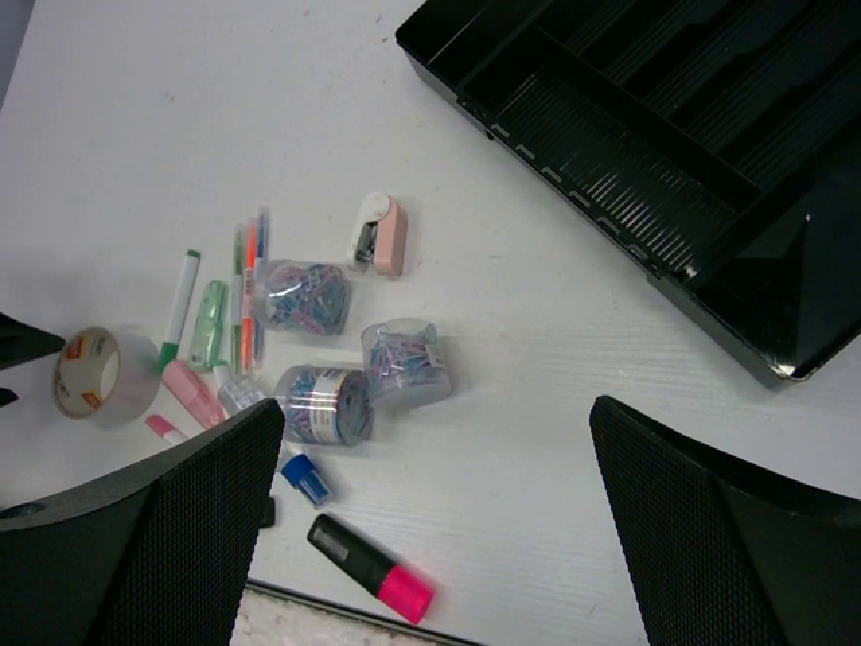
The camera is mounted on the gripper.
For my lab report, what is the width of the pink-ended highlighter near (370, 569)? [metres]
approximately 0.026 m
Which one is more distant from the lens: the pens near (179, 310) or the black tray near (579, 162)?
the pens
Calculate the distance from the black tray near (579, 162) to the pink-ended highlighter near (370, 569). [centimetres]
approximately 33.3 cm
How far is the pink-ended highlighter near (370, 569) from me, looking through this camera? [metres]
approximately 0.370 m
